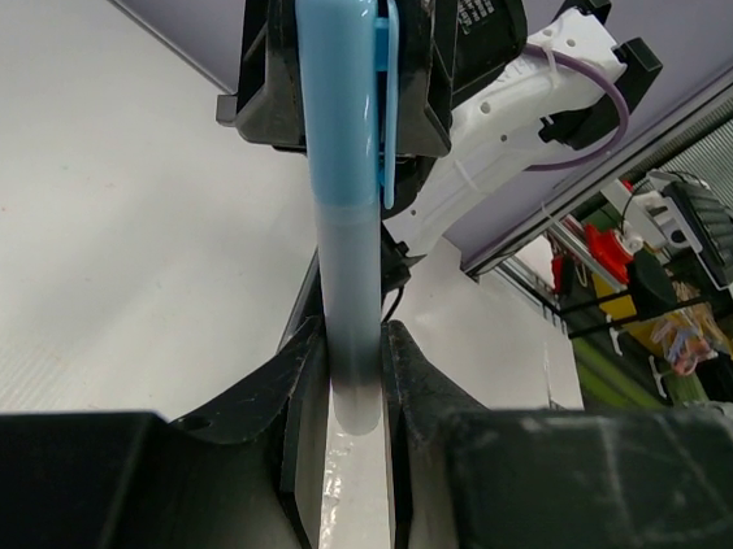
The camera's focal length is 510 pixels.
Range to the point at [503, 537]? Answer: 3.0 centimeters
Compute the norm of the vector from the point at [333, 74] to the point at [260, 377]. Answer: 5.7 centimeters
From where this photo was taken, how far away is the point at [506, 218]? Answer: 88.8 centimeters
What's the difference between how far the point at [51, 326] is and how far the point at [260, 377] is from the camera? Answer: 32.7 centimeters
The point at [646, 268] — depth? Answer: 208.7 centimeters
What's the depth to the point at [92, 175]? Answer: 53.3 centimeters
